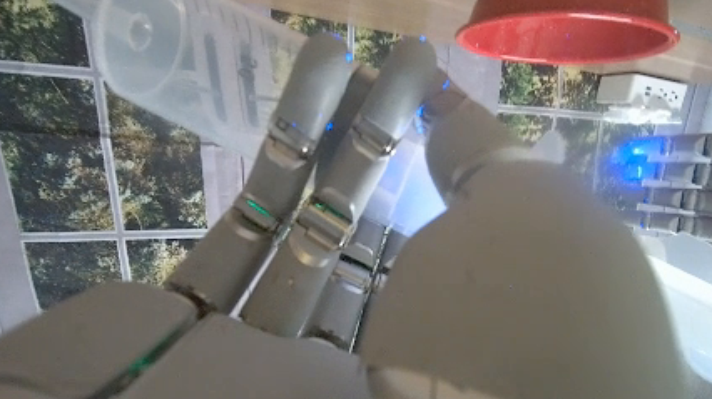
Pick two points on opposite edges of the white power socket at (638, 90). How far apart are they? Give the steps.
Real size ≈ 14.7 cm
Edges: (599, 86), (684, 96)
Size in the image = √((684 − 599)² + (96 − 86)²) = 86 px
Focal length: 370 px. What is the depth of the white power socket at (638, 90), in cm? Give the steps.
Distance from the camera = focal length × real size ÷ size in the image = 370 × 14.7 ÷ 86 = 63.2 cm
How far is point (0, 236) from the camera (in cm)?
49.0
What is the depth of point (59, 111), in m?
0.47
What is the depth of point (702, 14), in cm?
35.6
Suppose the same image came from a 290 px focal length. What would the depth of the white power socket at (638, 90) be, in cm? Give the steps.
Distance from the camera = focal length × real size ÷ size in the image = 290 × 14.7 ÷ 86 = 49.6 cm
